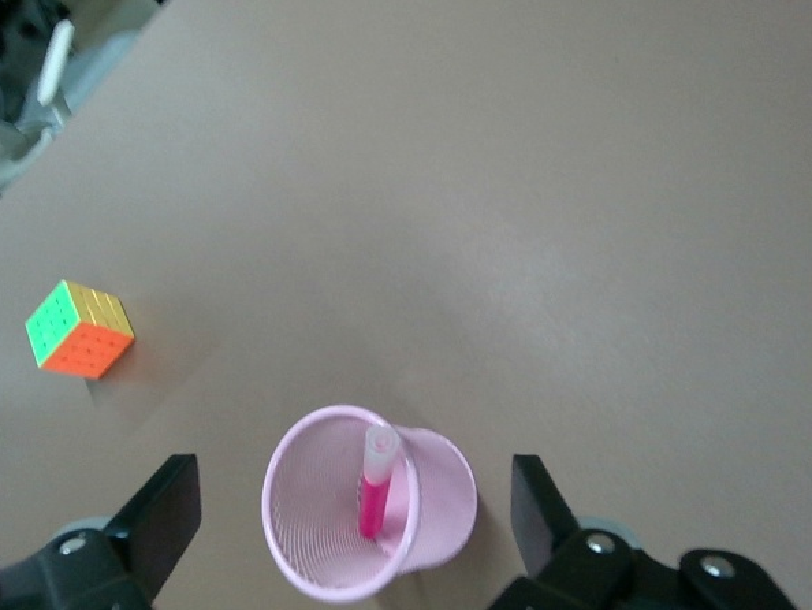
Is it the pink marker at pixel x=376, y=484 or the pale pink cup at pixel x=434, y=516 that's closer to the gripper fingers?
The pink marker.

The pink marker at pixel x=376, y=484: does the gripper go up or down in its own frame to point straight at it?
Down.

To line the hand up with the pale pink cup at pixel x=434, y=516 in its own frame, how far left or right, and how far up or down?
Right: 3.7 cm and down: 8.5 cm.

